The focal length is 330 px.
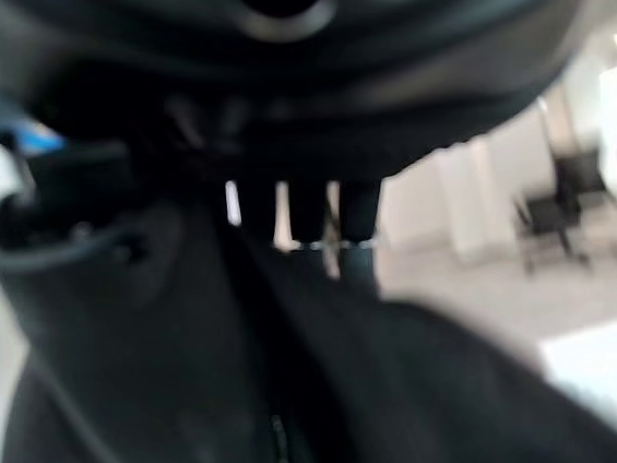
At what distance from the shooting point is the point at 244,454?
6.4 cm

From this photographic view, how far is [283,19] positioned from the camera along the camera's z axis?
0.150 feet

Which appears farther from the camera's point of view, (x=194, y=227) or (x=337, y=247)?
(x=337, y=247)

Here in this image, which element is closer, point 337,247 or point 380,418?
point 380,418

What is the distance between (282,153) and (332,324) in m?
0.035

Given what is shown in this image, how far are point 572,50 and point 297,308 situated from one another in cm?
6.7

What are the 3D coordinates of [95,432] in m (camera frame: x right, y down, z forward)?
(-0.039, 0.037, 0.058)

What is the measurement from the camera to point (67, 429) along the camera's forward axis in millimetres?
60

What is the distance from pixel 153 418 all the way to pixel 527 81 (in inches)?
3.49

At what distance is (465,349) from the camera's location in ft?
0.216

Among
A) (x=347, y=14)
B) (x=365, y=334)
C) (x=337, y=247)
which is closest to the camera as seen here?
(x=347, y=14)

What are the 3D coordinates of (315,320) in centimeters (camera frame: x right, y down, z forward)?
(0.1, 1.8, 6.7)

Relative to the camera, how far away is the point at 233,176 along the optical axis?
0.066m

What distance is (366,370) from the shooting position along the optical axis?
6.2cm

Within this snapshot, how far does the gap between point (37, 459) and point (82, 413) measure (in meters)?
0.017

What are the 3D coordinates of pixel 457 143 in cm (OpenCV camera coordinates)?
(2.9, -1.7, 6.6)

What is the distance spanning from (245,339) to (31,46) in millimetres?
57

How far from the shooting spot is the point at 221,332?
0.062 meters

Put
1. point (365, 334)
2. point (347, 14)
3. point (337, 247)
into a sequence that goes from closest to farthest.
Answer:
1. point (347, 14)
2. point (365, 334)
3. point (337, 247)

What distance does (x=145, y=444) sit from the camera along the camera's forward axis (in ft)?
0.197

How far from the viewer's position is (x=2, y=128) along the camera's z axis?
55 millimetres

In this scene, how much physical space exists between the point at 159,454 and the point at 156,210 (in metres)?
0.047

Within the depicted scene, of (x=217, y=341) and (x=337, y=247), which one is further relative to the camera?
(x=337, y=247)
